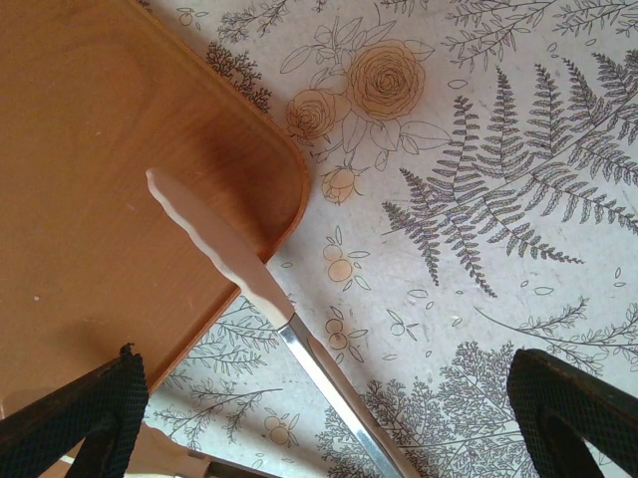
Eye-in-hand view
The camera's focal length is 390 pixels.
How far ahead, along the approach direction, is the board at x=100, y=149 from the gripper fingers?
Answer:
About 15 cm
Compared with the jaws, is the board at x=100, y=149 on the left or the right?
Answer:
Left
